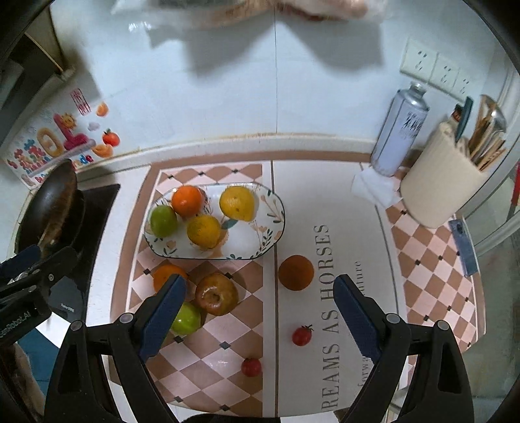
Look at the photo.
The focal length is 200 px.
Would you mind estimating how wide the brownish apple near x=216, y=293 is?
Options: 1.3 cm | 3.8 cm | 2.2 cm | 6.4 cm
6.4 cm
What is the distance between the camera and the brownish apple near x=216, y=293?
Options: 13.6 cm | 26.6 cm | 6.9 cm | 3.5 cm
26.6 cm
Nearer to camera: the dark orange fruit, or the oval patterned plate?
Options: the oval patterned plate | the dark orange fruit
the dark orange fruit
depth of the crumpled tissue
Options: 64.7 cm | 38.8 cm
38.8 cm
